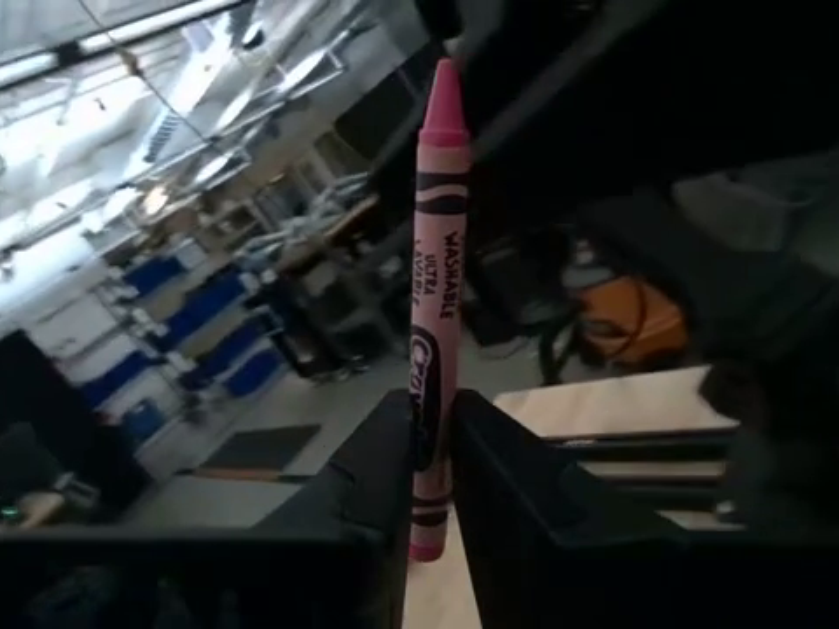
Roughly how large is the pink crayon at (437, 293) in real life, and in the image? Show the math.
Physical size ≈ 8.9 cm
Edges: (424, 562), (449, 56)
Size in pixels = √((449 − 424)² + (562 − 56)²) = 507 px
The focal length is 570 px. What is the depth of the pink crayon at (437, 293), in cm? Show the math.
Depth = focal length × physical size ÷ size in pixels = 570 × 8.9 ÷ 507 = 10.0 cm
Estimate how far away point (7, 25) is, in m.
3.472
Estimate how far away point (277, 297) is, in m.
4.331
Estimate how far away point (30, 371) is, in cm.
449.7
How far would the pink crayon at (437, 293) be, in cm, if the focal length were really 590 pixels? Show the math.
Depth = focal length × physical size ÷ size in pixels = 590 × 8.9 ÷ 507 = 10.4 cm
